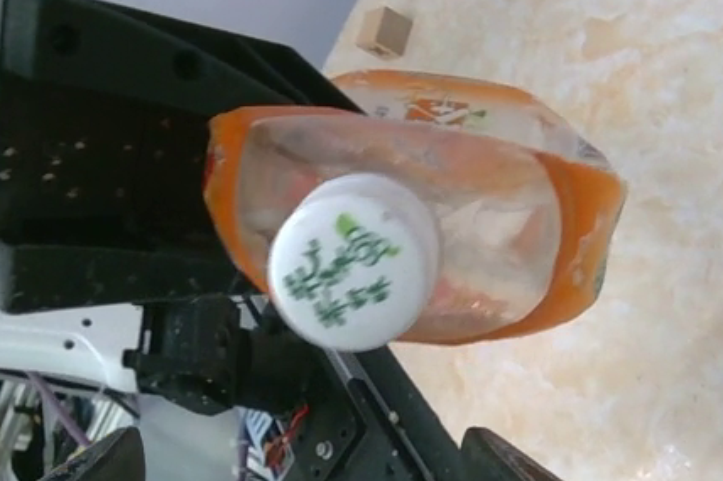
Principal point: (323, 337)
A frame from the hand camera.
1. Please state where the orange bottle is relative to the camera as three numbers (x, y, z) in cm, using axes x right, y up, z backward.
(1.6, 2.1, -12.8)
